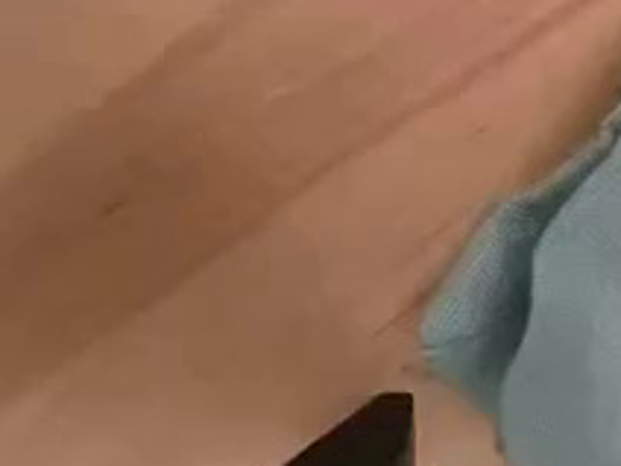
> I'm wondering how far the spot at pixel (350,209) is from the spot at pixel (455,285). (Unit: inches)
About 0.6 in.
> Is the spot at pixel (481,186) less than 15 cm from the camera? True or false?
True.
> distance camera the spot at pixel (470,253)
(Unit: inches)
About 4.1 in.
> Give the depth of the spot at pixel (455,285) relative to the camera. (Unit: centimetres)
About 10.6 cm.
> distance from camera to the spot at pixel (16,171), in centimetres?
About 9.2 cm.
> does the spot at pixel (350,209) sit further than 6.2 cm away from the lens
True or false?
True.
